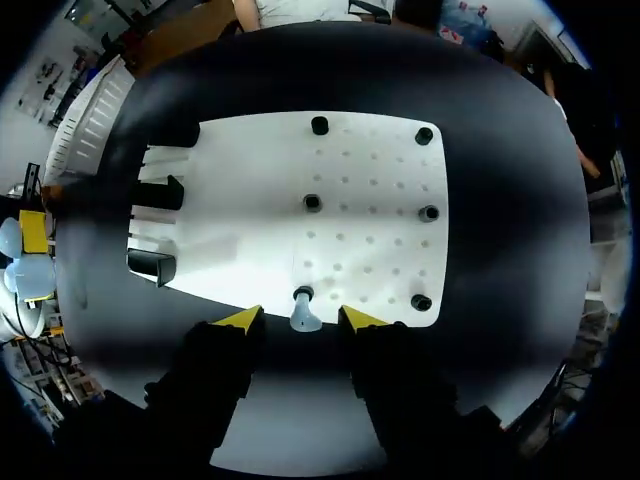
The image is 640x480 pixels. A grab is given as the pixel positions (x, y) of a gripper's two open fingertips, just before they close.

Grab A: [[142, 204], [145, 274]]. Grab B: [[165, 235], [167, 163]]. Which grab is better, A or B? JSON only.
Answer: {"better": "B", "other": "finger_hits_object"}

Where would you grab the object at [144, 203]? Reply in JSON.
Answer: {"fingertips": [[163, 230], [166, 168]]}

